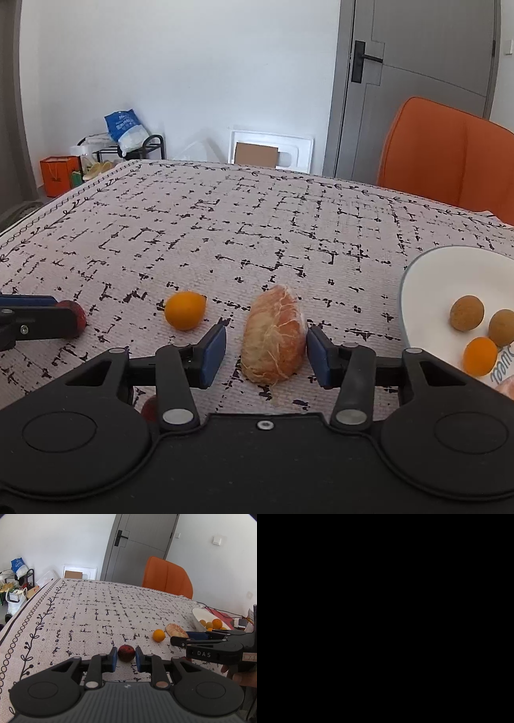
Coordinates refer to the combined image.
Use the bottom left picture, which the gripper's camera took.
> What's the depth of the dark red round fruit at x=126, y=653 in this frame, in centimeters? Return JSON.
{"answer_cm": 15.0}
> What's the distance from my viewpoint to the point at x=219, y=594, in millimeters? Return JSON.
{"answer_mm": 811}
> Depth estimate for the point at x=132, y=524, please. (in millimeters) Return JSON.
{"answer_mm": 1187}
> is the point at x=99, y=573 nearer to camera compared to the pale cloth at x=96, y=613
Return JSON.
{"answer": false}
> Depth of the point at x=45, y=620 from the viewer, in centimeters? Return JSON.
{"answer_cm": 17.9}
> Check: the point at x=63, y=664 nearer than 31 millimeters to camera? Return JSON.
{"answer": false}
